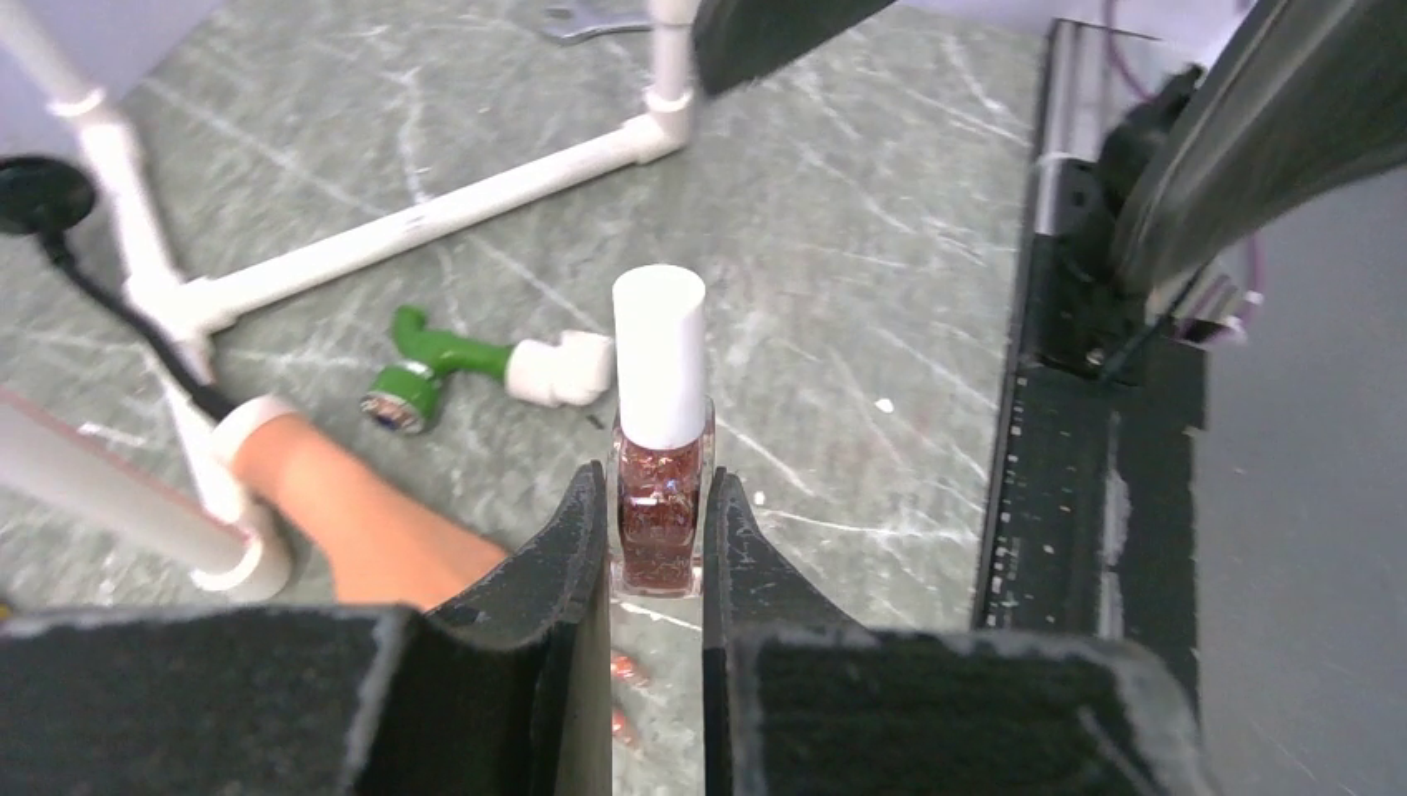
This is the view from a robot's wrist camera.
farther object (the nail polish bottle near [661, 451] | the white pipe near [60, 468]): the white pipe
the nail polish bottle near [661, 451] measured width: 18 mm
